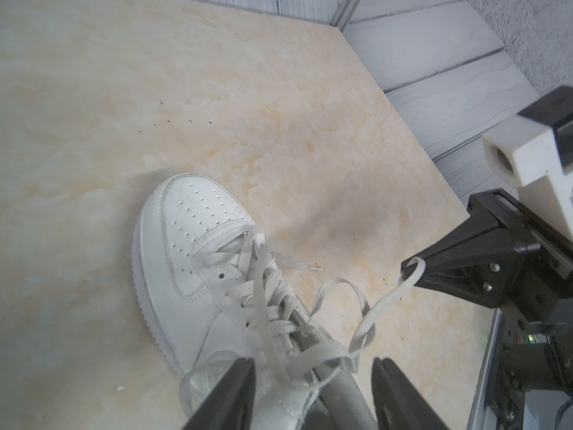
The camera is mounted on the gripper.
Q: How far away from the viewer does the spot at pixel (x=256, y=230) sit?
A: Close to 7.4 inches.
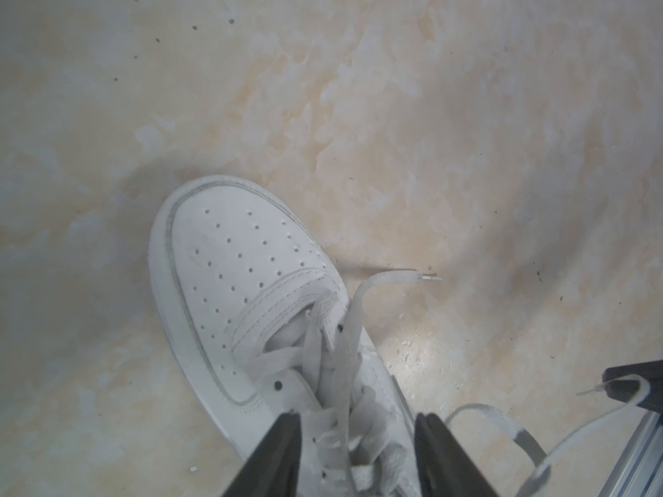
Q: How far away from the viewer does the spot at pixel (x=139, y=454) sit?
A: Close to 6.3 inches.
